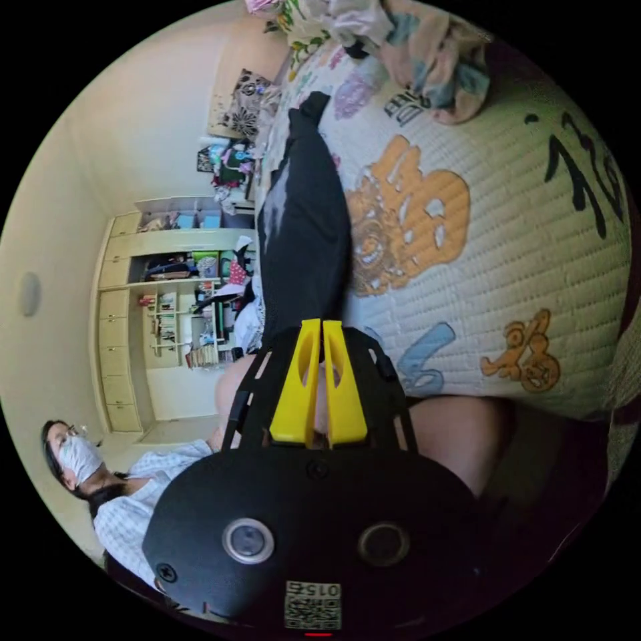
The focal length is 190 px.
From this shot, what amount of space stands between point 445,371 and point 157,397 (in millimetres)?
3595

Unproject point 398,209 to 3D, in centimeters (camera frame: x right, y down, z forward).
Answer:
(7.1, -10.7, 14.5)

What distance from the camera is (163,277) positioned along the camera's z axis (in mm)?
2007

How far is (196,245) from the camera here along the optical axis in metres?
2.180

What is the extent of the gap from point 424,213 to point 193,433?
295.2 cm

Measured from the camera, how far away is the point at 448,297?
11.7 cm

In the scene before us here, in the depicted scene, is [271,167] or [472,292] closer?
[472,292]

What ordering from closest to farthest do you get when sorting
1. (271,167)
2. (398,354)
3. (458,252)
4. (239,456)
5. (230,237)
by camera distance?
(239,456), (458,252), (398,354), (271,167), (230,237)

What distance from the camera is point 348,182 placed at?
20.2 cm

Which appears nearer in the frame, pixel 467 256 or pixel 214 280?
pixel 467 256

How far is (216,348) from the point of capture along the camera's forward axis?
2.249 m

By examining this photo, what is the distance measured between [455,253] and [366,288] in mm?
103

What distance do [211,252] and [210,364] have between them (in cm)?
158.2

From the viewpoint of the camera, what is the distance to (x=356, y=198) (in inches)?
7.65

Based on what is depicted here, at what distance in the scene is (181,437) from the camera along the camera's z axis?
175.1 cm

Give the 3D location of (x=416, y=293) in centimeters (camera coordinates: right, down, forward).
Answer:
(7.9, -2.7, 14.2)

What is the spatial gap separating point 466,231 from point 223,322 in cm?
273.9

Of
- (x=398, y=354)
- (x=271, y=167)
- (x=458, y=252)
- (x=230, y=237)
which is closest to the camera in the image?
(x=458, y=252)

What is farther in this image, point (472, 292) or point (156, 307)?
point (156, 307)

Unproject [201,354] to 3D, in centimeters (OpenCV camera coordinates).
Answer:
(-156.9, 36.7, 216.6)

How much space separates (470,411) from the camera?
0.097 meters

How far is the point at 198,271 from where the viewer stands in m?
2.254

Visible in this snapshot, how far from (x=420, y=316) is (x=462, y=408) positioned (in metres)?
0.078
